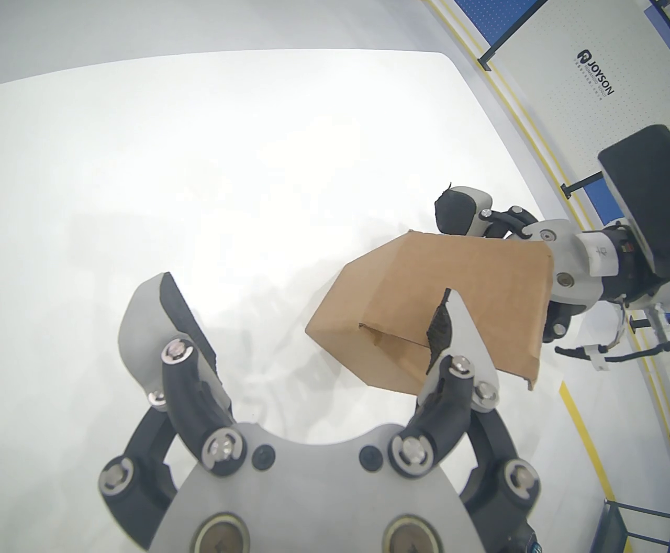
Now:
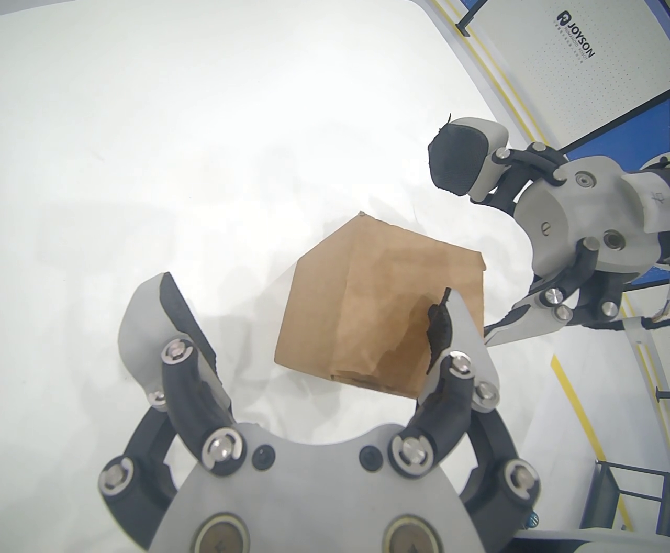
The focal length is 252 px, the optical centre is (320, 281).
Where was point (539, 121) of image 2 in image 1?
[557, 154]
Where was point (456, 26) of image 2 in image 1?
[478, 61]
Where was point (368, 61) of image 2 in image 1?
[401, 110]
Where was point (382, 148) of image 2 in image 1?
[410, 186]
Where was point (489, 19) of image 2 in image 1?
[510, 55]
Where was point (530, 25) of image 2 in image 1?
[551, 62]
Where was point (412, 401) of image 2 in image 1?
hidden
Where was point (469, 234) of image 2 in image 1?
hidden
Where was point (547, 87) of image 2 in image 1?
[565, 121]
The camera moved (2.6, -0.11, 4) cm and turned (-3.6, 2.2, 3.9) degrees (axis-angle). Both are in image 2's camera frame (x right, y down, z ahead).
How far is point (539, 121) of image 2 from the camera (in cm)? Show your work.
In image 1: (557, 154)
Lens distortion: too large to triangulate
Depth ~ 206.7 cm
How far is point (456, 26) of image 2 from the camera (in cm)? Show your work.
In image 1: (478, 61)
Lens distortion: too large to triangulate
Depth ~ 203.3 cm
